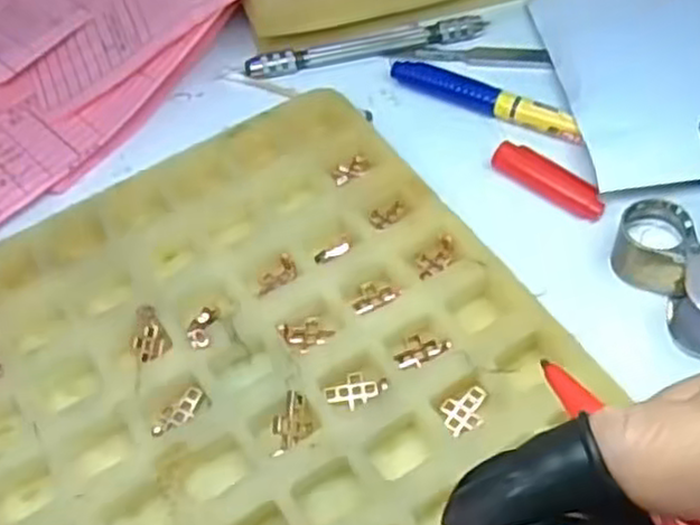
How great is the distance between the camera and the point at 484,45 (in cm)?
34.9

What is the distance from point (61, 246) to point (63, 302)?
0.89 inches

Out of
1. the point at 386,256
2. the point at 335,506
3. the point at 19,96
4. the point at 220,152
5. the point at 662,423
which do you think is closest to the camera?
the point at 662,423

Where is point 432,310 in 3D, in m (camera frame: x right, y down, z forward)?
(0.028, 0.016, 0.261)

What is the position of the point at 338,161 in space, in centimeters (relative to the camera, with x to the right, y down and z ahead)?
(-0.4, -3.8, 30.6)

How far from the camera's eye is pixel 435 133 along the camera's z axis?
329mm

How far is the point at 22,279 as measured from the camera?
27.6 cm

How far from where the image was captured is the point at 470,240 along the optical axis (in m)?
0.274

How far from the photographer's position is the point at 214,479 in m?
0.240

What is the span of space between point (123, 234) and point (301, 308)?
0.072m

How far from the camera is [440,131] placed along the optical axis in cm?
32.9

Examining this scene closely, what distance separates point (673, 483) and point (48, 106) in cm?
28.5

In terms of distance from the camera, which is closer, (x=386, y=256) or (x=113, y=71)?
(x=386, y=256)

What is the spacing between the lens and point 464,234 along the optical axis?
0.906ft

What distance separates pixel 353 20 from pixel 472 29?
0.174ft

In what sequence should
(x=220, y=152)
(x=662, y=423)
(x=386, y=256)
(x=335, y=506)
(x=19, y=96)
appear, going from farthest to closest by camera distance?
(x=19, y=96)
(x=220, y=152)
(x=386, y=256)
(x=335, y=506)
(x=662, y=423)

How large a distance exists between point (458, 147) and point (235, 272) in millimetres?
110

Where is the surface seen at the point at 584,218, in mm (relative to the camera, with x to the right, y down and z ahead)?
(88, -16, 296)

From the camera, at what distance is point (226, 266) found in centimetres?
27.7

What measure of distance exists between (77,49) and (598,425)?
0.918ft

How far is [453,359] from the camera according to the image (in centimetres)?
24.8

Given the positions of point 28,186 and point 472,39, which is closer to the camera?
point 28,186

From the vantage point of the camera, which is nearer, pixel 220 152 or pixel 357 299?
pixel 357 299
